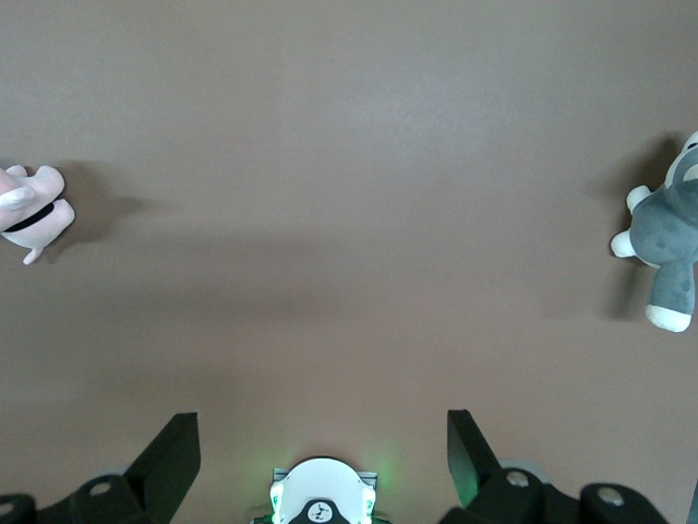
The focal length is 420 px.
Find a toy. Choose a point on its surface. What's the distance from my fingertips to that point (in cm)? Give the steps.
Where the fingertips would meet: pixel (323, 417), depth ≈ 16.4 cm
Toy: pixel (33, 217), depth ≈ 57.9 cm
Ahead = object depth - fingertip depth = 57.9 - 16.4 = 41.5 cm
Right of the fingertips ≈ -43.0 cm
Down from the fingertips ≈ -12.3 cm
Straight-line distance = √(ahead² + right² + down²) = √(41.5² + (-43.0)² + (-12.3)²) = 61.0 cm
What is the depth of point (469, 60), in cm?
59.2
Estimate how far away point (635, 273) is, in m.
0.665
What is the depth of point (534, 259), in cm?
66.0
